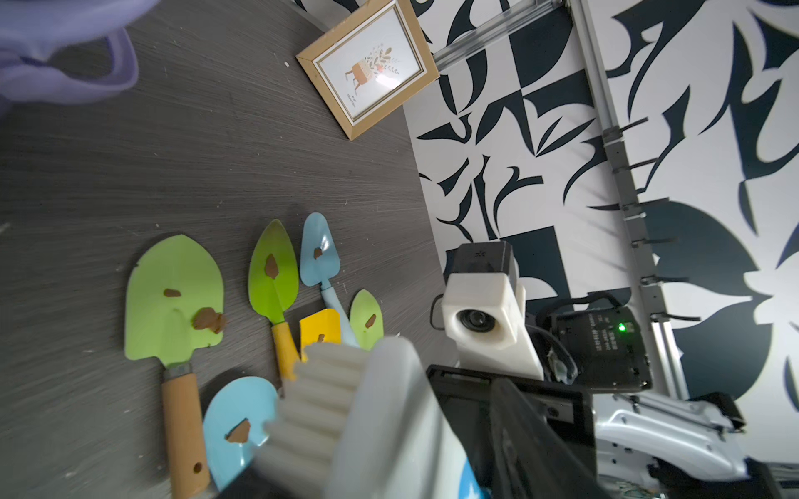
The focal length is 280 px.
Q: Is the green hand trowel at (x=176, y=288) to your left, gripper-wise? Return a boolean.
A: True
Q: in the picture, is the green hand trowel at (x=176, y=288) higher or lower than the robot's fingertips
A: Higher
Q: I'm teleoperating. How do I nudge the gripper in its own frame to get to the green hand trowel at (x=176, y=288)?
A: 20.0 centimetres to the left, 5.5 centimetres down, 13.5 centimetres forward
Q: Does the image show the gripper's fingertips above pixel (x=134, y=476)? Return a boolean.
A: True
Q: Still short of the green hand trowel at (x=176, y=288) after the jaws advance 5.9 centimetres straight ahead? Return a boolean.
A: True
